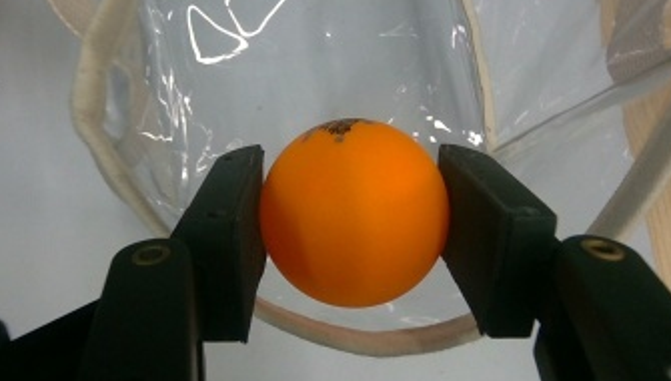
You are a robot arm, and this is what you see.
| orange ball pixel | x=355, y=213 |
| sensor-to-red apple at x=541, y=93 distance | Not visible |
